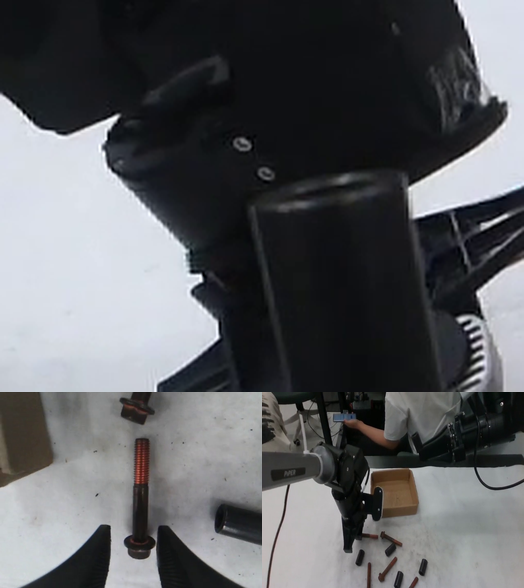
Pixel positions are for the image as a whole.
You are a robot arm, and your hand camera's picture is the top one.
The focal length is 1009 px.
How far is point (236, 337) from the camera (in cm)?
30.2
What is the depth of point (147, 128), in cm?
27.6
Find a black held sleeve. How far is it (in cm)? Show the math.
Location: (335, 316)
Endpoints: (281, 349), (429, 320)
Apparent size = sqrt((429 - 281)**2 + (349 - 320)**2) = 151 px
Real size ~ 1.7 cm
Distance = focal length * real size / apparent size = 1009 * 1.7 / 151 = 11.4 cm
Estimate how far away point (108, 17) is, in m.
0.253
